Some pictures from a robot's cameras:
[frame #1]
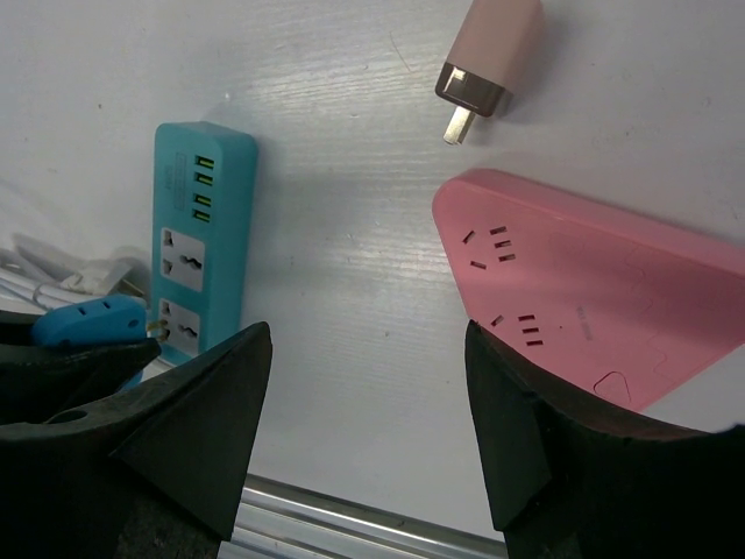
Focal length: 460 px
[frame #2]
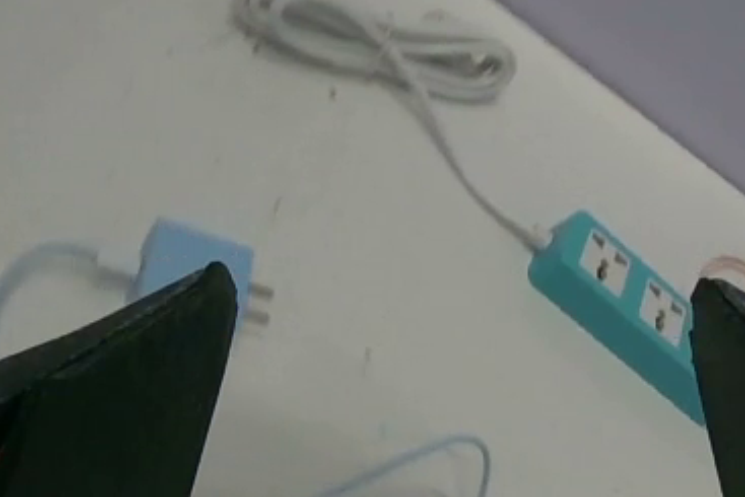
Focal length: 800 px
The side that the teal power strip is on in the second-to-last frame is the left.
